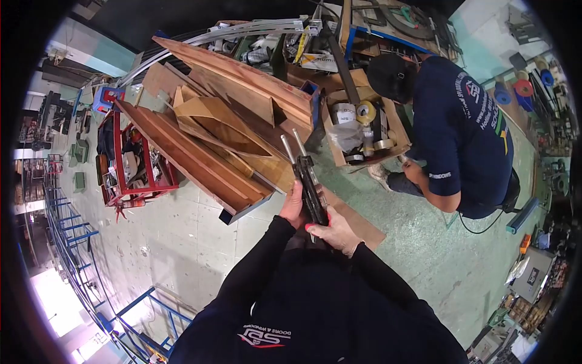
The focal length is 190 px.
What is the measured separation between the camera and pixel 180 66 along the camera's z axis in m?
1.272

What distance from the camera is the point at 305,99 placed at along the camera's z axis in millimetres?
608

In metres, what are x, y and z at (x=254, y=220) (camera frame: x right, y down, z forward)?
(-0.361, 0.300, 1.422)

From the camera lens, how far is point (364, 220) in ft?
3.683

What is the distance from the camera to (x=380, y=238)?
1.219 metres

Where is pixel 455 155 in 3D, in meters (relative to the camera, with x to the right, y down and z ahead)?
(0.429, -0.074, 0.379)

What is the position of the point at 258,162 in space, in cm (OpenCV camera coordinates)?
(-25.9, -12.2, 113.2)

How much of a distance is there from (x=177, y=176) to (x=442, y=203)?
1.797 metres

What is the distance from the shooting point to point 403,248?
4.546ft

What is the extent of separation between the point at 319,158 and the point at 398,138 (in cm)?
58.7

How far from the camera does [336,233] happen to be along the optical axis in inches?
17.85

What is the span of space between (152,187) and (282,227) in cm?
127.5

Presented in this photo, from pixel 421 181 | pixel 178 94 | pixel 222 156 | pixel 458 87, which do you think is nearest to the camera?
pixel 458 87

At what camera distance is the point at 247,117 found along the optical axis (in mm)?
1147

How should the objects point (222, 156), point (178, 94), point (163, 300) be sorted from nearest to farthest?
point (178, 94), point (222, 156), point (163, 300)

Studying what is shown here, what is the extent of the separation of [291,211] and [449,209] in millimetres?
473

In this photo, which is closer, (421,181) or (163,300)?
(421,181)

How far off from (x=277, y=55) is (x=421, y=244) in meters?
1.977

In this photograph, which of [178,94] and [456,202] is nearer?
[456,202]

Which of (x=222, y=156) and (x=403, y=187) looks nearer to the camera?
(x=403, y=187)

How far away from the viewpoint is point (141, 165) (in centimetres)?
106.0

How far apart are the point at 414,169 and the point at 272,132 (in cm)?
84.8

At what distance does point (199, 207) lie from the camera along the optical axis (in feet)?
4.779
